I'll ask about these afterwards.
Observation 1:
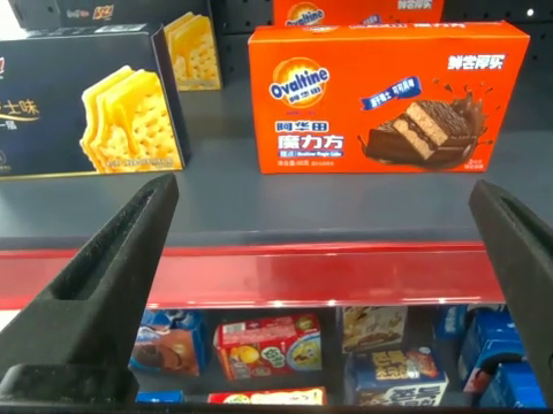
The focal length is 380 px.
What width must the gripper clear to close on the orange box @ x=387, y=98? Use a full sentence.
The width of the orange box @ x=387, y=98 is 102 mm.
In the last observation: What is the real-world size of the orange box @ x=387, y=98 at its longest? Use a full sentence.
A ruler laid along the orange box @ x=387, y=98 would read about 172 mm.
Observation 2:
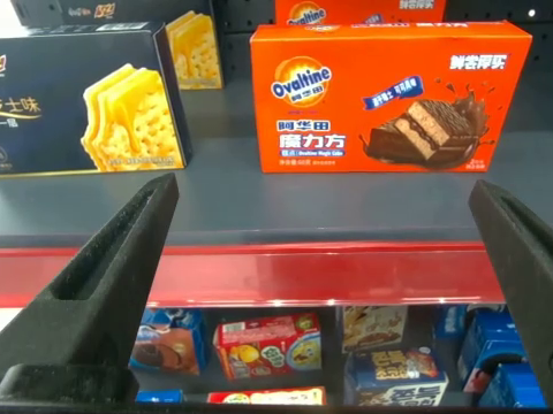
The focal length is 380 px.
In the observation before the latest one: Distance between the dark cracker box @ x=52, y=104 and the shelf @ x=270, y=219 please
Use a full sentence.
Taking depth into account, the dark cracker box @ x=52, y=104 and the shelf @ x=270, y=219 are 173 mm apart.
